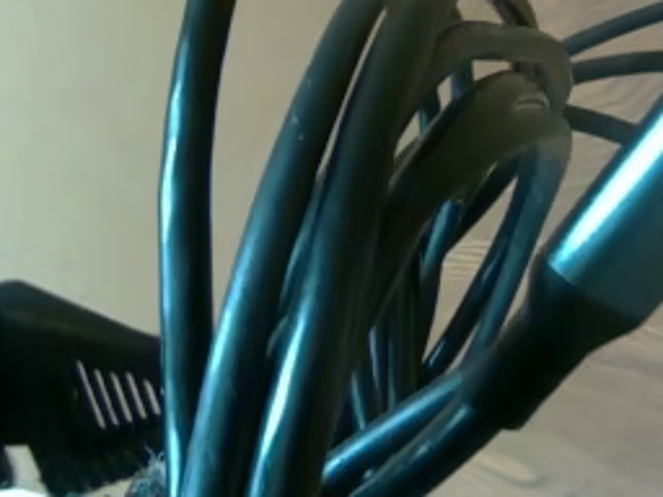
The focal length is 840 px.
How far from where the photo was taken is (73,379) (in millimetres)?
219

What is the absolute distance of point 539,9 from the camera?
725 mm

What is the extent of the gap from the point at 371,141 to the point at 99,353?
0.498ft

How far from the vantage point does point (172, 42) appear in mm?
988

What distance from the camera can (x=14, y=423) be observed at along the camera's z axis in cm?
22.6

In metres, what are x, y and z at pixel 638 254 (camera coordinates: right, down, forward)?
(0.032, 0.001, 0.093)

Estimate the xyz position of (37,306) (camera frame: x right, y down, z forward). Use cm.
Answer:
(-7.9, 1.6, 21.9)

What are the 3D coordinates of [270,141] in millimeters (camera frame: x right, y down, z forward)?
(-76, -132, 1023)

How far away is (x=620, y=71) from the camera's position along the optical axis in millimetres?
579

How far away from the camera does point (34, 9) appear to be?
0.945 metres

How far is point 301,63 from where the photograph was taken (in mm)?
1032

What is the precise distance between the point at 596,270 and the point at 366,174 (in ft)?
0.097

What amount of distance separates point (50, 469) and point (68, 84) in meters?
0.805

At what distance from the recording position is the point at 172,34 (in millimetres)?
988

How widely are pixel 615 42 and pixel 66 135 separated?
619 mm

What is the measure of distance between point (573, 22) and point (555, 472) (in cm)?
33.9

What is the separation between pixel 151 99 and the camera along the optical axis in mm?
984
